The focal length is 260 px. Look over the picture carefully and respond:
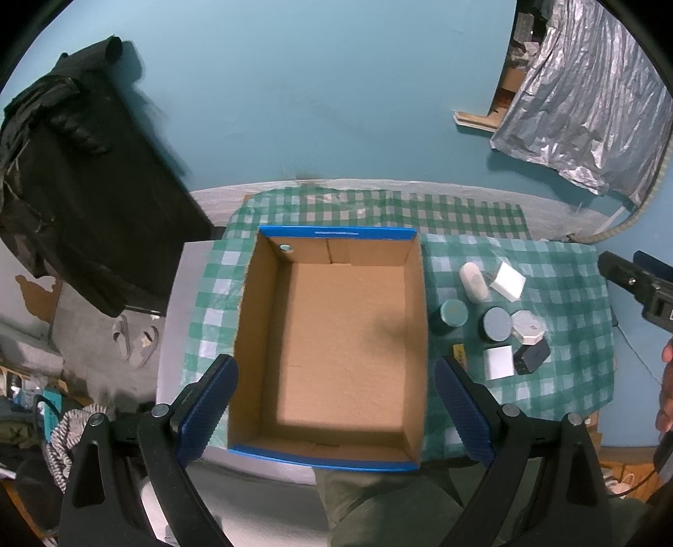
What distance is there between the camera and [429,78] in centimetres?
48.6

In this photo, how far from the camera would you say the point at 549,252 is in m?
0.424

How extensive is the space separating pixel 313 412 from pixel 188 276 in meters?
0.358

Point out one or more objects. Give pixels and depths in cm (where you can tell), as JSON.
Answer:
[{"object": "black garment", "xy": [80, 202]}, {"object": "blue cardboard box", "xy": [336, 232], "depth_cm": 35.8}]

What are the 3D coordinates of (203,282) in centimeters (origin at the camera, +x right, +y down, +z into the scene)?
(-25.8, -0.1, 46.1)

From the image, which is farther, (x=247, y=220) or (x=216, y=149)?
(x=247, y=220)

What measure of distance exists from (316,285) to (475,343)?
0.955 feet

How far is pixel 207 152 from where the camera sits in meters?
0.768

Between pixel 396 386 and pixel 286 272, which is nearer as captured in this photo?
pixel 396 386

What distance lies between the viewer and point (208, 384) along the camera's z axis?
8.4cm

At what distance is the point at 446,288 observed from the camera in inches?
16.59

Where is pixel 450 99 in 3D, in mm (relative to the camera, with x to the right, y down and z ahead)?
(328, -520, 535)

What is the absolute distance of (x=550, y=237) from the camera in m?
1.034

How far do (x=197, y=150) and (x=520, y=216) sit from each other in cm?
128.2

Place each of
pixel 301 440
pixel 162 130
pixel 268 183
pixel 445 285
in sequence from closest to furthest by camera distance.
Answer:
pixel 301 440 → pixel 445 285 → pixel 162 130 → pixel 268 183

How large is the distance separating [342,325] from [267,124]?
66.4 cm

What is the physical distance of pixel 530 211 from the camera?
2.931 feet

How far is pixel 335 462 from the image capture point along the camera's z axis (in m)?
0.253
